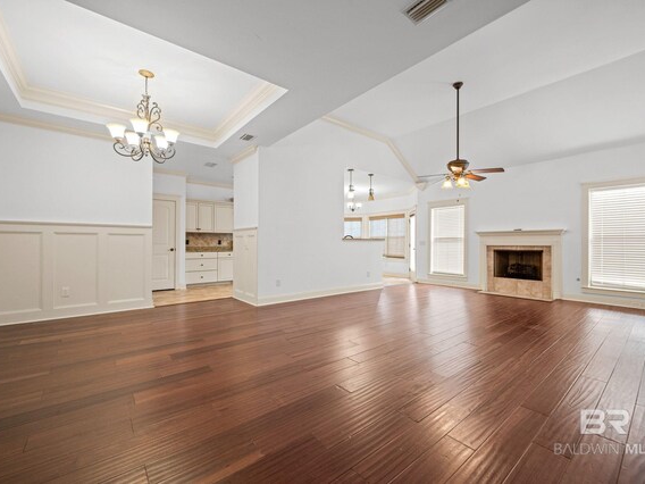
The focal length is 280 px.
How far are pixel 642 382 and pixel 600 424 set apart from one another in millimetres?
963

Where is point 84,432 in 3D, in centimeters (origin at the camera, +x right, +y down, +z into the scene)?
(-133, 107, 160)

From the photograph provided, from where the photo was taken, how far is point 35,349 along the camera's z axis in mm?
2858

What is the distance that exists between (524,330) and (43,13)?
5.77 metres

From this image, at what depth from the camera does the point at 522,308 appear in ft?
15.2

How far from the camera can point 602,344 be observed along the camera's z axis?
285cm

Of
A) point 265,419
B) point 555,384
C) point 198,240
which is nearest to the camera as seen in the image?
point 265,419

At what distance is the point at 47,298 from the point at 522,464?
5461 mm

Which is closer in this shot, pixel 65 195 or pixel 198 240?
pixel 65 195

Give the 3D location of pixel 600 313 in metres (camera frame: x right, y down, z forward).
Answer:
(4.40, 1.12, 4.24)

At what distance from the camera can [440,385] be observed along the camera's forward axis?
203 cm

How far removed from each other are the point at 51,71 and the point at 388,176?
6634 millimetres

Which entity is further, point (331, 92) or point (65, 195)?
point (65, 195)

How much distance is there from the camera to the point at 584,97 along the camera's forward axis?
397 cm

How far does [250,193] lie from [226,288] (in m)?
2.90

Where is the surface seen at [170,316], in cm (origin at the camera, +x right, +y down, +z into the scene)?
(-220, 109, 411)

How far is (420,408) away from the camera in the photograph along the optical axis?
5.73 feet

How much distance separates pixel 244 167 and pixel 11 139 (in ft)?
9.99

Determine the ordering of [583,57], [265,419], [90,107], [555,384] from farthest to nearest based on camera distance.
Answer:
1. [90,107]
2. [583,57]
3. [555,384]
4. [265,419]

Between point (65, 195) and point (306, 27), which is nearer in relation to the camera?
point (306, 27)

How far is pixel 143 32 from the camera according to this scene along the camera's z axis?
95.6 inches

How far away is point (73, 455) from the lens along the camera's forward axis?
4.66 feet

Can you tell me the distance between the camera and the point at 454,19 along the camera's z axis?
199 cm
